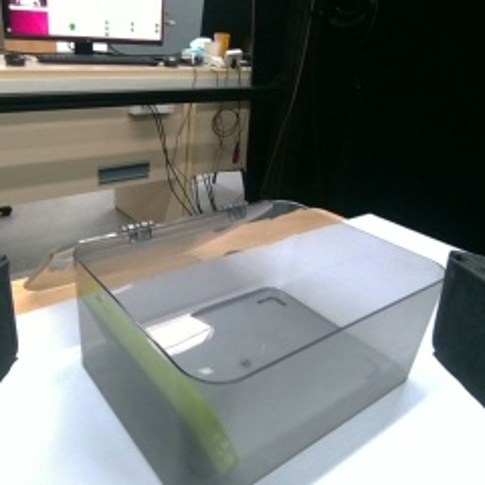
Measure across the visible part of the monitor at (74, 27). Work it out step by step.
Actual size ≈ 59.8 cm
Opposite edges: (5, 27), (162, 27)
Size in pixels = 162 − 5 = 157 px
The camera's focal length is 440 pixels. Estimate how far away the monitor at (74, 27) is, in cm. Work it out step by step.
Depth = focal length × actual size / size in pixels = 440 × 59.8 / 157 = 167.6 cm
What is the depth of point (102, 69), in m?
1.43
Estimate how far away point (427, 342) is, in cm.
39.7
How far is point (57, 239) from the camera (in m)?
1.95
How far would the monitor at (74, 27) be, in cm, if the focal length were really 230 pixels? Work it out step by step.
Depth = focal length × actual size / size in pixels = 230 × 59.8 / 157 = 87.6 cm
